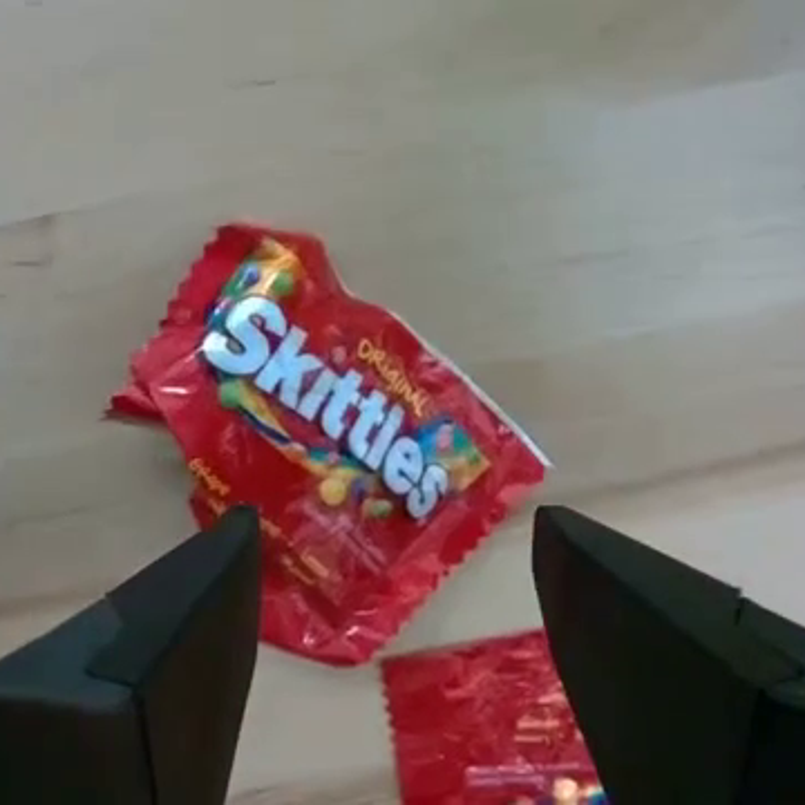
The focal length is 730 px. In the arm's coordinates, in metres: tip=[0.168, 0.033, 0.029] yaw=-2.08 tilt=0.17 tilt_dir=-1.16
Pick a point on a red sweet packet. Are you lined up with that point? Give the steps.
Red sweet packet: at (336, 428)
Where the gripper would land: (376, 484)
Offset right in the image ≈ -0.008 m
Offset up in the image ≈ 0.012 m
Image right, in the arm's axes = (cos(yaw), sin(yaw)) = (cos(-2.08), sin(-2.08)) = (-0.487, -0.873)
Image up, in the arm's axes = (-sin(yaw), cos(yaw)) = (0.873, -0.487)
Move = offset right × image right + offset up × image up = -0.008 × (-0.487, -0.873) + 0.012 × (0.873, -0.487) = (0.014, 0.001) m
Target = tip + move = (0.168, 0.033) + (0.014, 0.001) = (0.182, 0.034) m
Length of the move = √(0.014² + 0.001²) = 0.014 m
Lined up (within 0.02 m)? 0.014 < 0.02, so yes
